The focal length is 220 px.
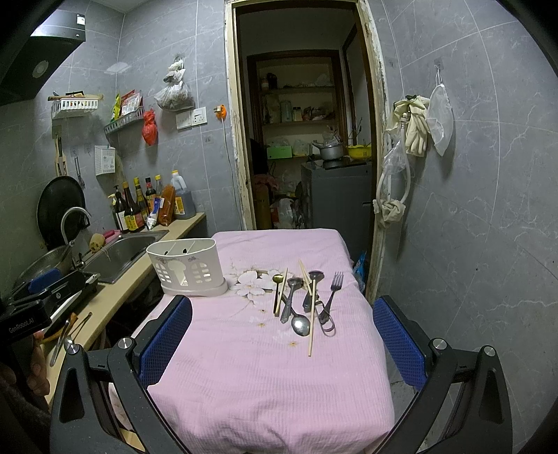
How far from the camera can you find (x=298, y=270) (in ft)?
1.867

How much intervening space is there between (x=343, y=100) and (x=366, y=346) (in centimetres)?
219.8

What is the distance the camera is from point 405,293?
1.002 m

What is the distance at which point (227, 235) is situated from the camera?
80.0 cm

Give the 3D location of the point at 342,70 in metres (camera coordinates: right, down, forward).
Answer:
(0.634, -1.689, 1.640)

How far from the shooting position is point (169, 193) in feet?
3.113

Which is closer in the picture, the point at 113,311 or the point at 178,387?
the point at 178,387

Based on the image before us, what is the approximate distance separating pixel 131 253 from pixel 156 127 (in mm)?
670

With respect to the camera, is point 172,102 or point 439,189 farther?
point 172,102

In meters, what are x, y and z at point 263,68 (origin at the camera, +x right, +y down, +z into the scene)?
(-0.185, -1.809, 1.810)

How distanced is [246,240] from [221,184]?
45.4 centimetres

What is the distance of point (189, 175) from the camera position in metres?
1.021

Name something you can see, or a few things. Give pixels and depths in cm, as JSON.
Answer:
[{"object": "fork", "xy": [333, 290], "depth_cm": 47.7}, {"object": "big spoon", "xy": [299, 323], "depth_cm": 38.4}, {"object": "small gold spoon", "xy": [277, 279], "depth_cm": 52.9}, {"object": "white holder", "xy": [186, 267], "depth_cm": 45.0}, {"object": "table", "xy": [265, 384], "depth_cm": 26.9}]

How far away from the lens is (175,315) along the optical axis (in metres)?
0.087

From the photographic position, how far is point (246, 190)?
3.481 feet

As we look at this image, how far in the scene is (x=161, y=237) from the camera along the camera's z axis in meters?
0.829

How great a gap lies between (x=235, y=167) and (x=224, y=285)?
679 mm

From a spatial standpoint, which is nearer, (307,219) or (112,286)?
(112,286)
